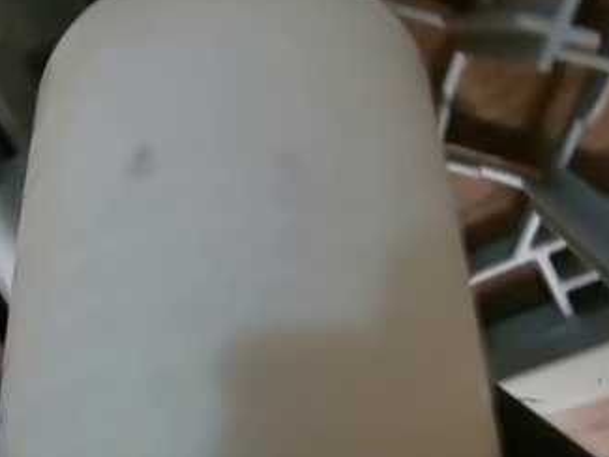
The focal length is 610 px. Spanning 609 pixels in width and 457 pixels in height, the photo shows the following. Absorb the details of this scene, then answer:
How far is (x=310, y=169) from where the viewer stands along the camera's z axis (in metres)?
0.07

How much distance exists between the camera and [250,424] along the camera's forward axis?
0.06 meters

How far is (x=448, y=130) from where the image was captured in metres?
0.20

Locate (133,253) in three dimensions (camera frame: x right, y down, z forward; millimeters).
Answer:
(-20, 3, 69)

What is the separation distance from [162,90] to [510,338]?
6.38 inches

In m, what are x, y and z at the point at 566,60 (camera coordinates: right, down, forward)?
(0.076, -0.049, 0.185)

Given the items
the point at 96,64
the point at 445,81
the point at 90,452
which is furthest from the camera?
the point at 445,81

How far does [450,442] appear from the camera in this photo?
71 mm

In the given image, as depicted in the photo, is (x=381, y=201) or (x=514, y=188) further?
(x=514, y=188)

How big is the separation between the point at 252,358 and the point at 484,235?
15.5 cm

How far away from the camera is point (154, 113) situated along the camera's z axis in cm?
7.5

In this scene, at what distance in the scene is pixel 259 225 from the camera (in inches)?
2.73

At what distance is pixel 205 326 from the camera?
0.06 metres

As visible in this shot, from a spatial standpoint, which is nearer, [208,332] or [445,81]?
[208,332]

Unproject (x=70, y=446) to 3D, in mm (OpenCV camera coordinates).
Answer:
(-25, 23, 63)

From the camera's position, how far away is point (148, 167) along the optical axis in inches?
2.85

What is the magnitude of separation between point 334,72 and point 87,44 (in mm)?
37

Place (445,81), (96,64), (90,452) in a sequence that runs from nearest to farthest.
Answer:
(90,452)
(96,64)
(445,81)

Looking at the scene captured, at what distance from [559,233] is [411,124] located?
9.2cm

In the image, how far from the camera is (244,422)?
0.202 ft

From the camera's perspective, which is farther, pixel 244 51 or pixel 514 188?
pixel 514 188

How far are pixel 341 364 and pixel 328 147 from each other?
27 millimetres
